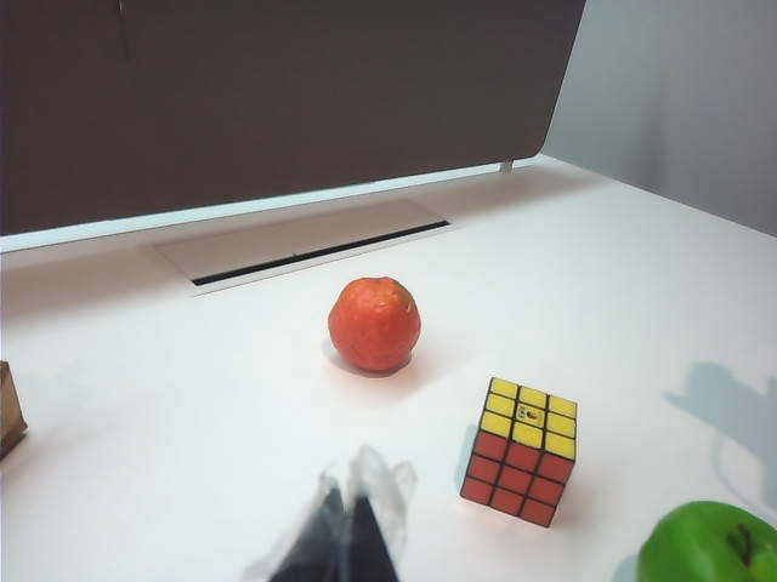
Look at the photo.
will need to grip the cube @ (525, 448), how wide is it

5.7 centimetres

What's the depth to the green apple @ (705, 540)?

26.4 centimetres

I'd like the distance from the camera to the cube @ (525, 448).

32.0 centimetres

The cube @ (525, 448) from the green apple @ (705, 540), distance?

9.7 centimetres

